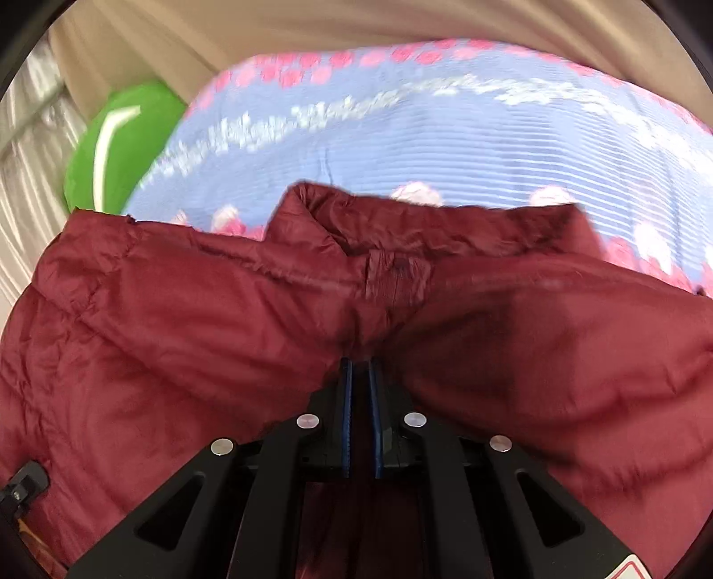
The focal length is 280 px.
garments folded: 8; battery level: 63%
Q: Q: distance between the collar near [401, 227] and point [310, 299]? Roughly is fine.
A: distance from the collar near [401, 227] to point [310, 299] is roughly 7 cm
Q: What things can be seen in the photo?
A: A maroon garment, a blue patterned cloth, a round green object with a white mark, beige fabric and a black gripper are in view.
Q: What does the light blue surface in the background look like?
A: Striped fabric with pink and white floral patterns
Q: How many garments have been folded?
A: 8 garments
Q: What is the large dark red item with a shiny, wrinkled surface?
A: A jacket or similar garment
